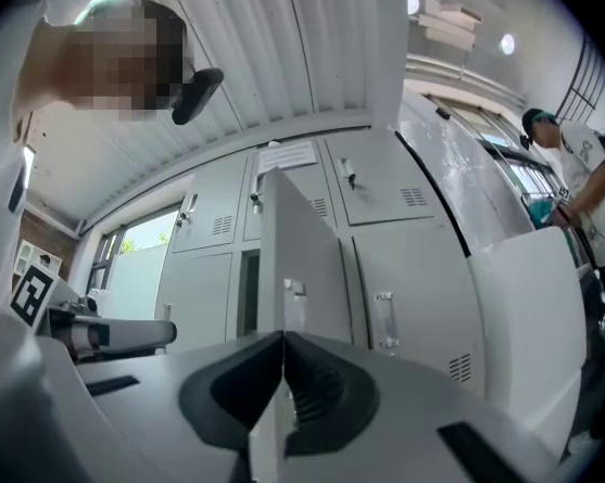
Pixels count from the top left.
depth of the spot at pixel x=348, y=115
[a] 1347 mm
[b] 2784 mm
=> [a]
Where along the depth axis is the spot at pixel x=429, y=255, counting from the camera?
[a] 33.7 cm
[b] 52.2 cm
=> [a]
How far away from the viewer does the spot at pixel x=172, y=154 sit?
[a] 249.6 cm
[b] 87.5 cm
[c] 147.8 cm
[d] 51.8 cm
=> [c]
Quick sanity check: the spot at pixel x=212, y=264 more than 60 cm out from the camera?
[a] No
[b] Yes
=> [a]
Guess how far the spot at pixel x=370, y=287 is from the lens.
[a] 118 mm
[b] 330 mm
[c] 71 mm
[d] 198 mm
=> [b]
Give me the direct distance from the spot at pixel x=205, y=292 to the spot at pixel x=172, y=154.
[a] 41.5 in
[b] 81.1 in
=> [b]
